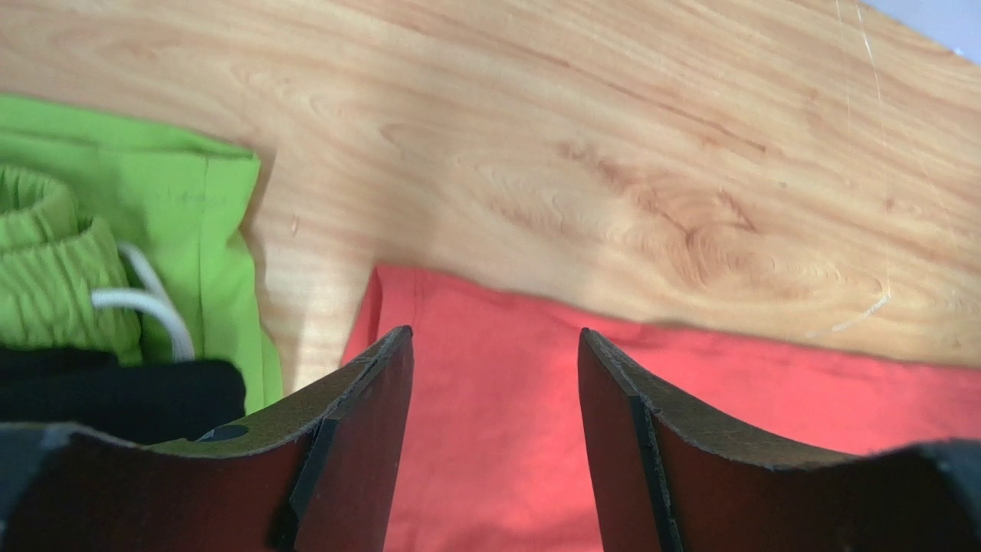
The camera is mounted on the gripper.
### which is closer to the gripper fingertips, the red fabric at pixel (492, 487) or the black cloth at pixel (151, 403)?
The black cloth.

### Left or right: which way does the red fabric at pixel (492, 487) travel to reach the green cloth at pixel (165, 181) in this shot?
Left.

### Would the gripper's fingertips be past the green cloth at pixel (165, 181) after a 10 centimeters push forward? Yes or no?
Yes.

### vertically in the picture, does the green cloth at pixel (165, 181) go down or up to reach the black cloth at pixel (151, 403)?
Down.

